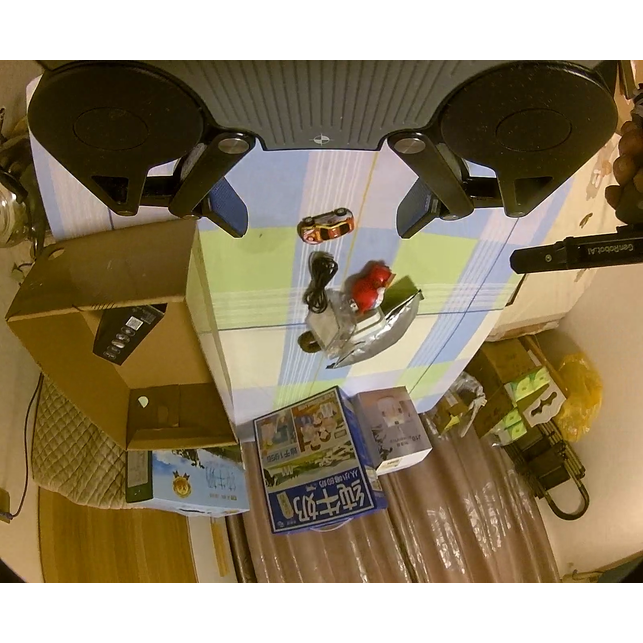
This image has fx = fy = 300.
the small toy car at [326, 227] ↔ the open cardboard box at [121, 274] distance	227 mm
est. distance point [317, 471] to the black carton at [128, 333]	441 mm
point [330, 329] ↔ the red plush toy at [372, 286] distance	86 mm
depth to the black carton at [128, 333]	292 mm
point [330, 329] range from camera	433 mm
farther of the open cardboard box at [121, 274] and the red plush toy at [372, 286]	the red plush toy
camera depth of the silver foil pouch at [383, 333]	464 mm
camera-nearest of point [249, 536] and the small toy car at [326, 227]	the small toy car at [326, 227]
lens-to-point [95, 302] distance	202 mm
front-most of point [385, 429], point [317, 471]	point [317, 471]
